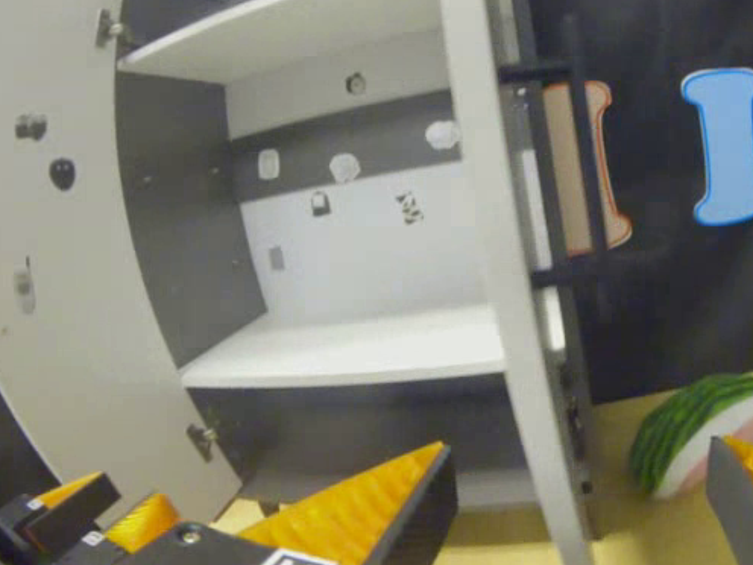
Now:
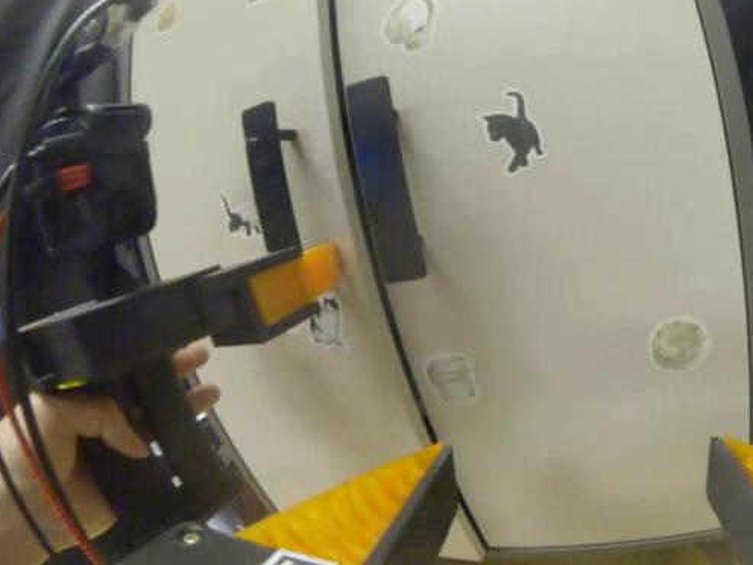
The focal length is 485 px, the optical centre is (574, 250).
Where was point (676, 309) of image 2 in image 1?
hidden
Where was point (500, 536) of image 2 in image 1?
hidden
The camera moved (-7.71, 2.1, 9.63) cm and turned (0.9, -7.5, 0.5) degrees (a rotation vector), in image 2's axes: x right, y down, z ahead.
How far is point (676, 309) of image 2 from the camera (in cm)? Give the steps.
In image 1: hidden, so can't triangulate
Depth by eye: about 32.2 cm
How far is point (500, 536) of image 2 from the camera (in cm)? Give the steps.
In image 1: hidden, so can't triangulate
Depth by eye: about 39.0 cm
